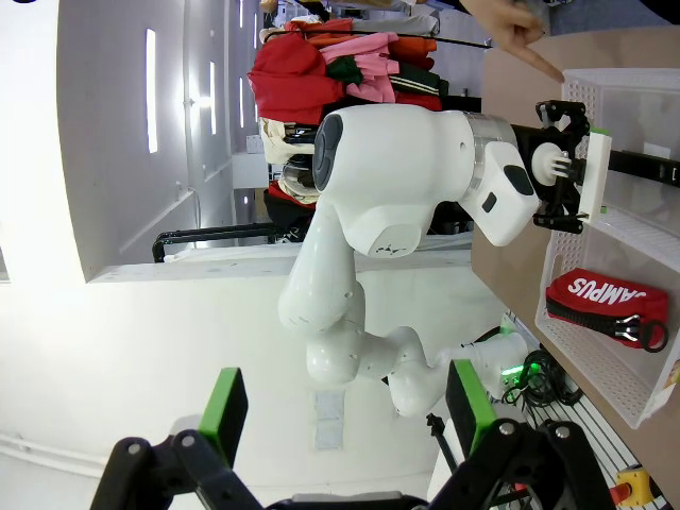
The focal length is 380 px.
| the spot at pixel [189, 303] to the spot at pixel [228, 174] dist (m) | 3.8 |
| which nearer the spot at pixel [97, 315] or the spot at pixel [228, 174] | spot at pixel [97, 315] |
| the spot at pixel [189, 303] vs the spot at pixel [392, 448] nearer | spot at pixel [189, 303] |
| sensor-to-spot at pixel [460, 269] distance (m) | 2.1 |
